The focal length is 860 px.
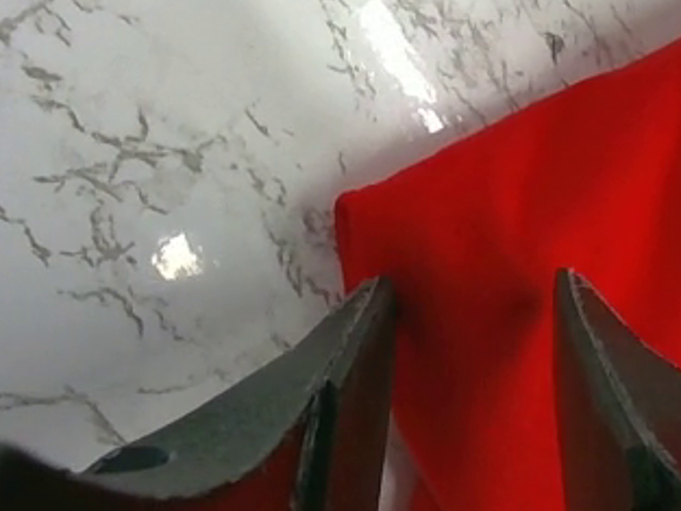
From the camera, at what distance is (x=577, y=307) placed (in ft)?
0.41

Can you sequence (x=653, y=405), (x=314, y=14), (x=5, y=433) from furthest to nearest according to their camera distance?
(x=314, y=14) > (x=5, y=433) > (x=653, y=405)

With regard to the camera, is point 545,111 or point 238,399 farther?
point 545,111

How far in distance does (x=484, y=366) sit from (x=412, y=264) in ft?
0.07

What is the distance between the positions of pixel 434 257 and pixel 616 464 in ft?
0.25

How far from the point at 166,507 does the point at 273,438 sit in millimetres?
34

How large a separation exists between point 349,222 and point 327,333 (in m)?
0.04

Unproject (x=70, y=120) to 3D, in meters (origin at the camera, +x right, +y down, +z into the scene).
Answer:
(-0.040, -0.021, 0.135)

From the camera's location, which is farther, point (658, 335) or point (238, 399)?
point (658, 335)

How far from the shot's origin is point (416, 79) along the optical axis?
16.7 cm

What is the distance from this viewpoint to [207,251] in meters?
0.15

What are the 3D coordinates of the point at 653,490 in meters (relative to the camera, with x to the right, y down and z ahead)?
(0.025, 0.019, 0.065)

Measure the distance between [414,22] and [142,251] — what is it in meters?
0.07

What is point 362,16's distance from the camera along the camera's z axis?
0.524 ft

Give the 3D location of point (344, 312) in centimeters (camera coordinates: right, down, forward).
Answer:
(0.1, 0.8, 12.6)

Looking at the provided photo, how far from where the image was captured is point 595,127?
16.7 centimetres

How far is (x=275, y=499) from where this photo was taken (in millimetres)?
71

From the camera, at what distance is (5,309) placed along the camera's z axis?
0.13 m

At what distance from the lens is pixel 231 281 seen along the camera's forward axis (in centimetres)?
15.0

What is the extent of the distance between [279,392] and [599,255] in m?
0.09

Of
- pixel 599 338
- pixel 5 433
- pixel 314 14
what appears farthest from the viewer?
pixel 314 14

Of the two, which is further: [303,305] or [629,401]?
[303,305]

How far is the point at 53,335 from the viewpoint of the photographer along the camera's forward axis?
136 millimetres
